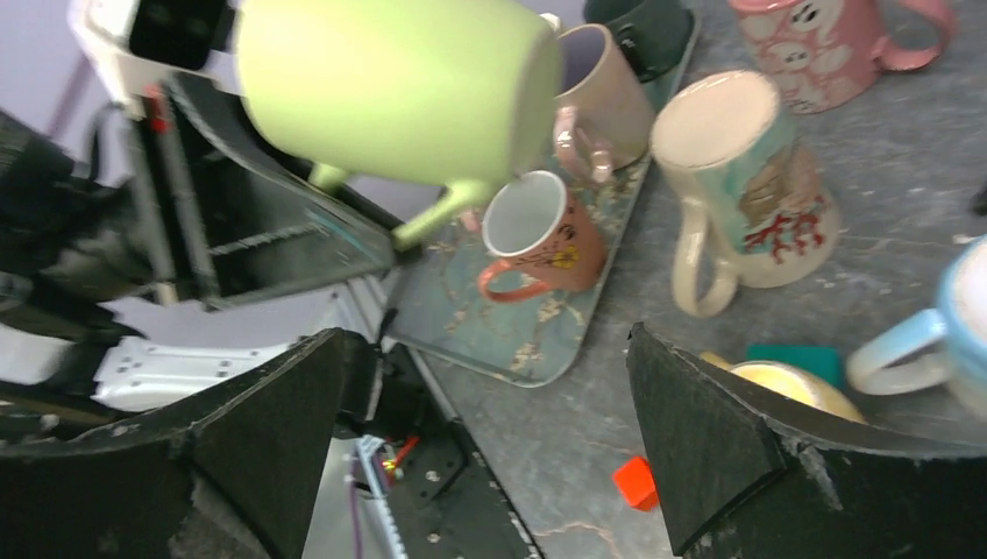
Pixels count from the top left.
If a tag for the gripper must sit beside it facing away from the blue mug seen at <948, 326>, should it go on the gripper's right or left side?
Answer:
Left.
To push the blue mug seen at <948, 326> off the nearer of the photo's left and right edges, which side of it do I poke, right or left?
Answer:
Left.
